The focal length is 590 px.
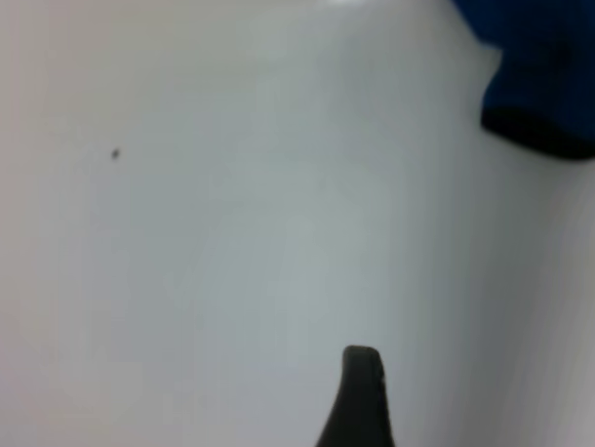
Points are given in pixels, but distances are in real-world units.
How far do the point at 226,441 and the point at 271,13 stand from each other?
25.8cm

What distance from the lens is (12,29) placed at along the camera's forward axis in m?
0.275

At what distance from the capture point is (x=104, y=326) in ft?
1.129

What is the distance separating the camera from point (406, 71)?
26.8cm

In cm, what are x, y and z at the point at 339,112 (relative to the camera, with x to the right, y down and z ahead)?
(2.0, -5.2, 27.9)

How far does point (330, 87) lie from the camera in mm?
274

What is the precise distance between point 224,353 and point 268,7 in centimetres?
19.3

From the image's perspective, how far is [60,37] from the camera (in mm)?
274

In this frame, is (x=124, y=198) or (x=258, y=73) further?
(x=124, y=198)

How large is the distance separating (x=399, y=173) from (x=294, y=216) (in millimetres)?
57

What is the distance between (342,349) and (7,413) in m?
0.220

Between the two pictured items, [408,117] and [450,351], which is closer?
[408,117]

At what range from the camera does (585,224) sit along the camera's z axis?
0.294 metres

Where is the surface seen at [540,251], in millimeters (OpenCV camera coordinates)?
(123, 14, 302)

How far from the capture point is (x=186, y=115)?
28.6 centimetres

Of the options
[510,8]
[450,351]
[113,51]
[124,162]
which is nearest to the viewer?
[510,8]

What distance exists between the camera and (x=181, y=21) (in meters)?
0.266

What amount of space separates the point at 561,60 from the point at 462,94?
1.64 inches

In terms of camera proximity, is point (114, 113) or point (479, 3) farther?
point (114, 113)

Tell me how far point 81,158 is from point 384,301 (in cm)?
17.5

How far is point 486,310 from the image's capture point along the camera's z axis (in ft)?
1.050

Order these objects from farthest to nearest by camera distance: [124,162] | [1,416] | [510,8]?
1. [1,416]
2. [124,162]
3. [510,8]

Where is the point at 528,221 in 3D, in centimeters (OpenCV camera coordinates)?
(11.4, -0.1, 29.6)
